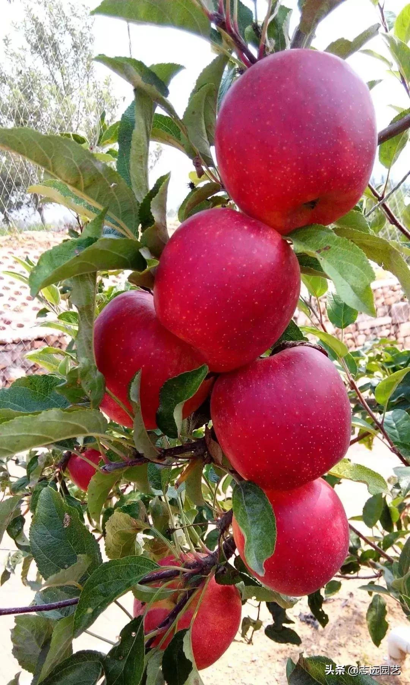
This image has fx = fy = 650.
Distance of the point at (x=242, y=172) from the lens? roughly 322 mm
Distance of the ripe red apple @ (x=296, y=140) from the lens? roughly 308 mm
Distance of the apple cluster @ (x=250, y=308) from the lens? roughly 323 mm
